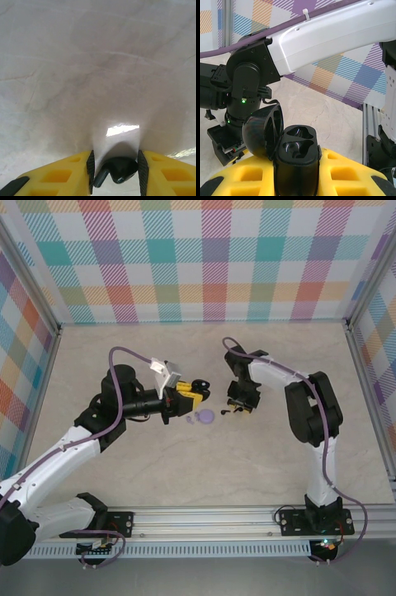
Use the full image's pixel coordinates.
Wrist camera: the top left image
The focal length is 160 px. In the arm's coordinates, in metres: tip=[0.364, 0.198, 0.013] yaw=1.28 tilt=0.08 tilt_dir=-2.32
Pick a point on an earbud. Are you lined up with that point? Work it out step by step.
Earbud: pixel (121, 168)
Going straight down, the gripper lands at: (115, 159)
Gap right in the picture ≈ 0.004 m
Gap up in the picture ≈ -0.002 m
Picture right, in the arm's axes = (cos(yaw), sin(yaw)) = (cos(1.28), sin(1.28)) = (0.287, 0.958)
Picture up, in the arm's axes = (-sin(yaw), cos(yaw)) = (-0.958, 0.287)
Move = gap right · picture right + gap up · picture up = 0.004 · (0.287, 0.958) + (-0.002) · (-0.958, 0.287) = (0.003, 0.003) m
Goal = tip + move = (0.364, 0.198) + (0.003, 0.003) = (0.367, 0.201) m
Distance to move = √(0.003² + 0.003²) = 0.004 m
Lined up (within 0.02 m)? 0.004 < 0.02, so yes
